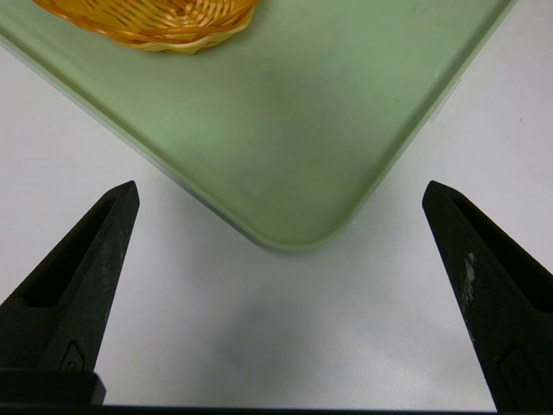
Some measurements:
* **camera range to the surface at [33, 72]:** 0.22 metres
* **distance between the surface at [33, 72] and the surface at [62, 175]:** 0.07 metres
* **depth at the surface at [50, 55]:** 0.22 metres
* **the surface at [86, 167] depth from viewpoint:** 0.21 metres
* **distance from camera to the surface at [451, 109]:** 0.22 metres
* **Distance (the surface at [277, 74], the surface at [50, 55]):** 0.14 metres
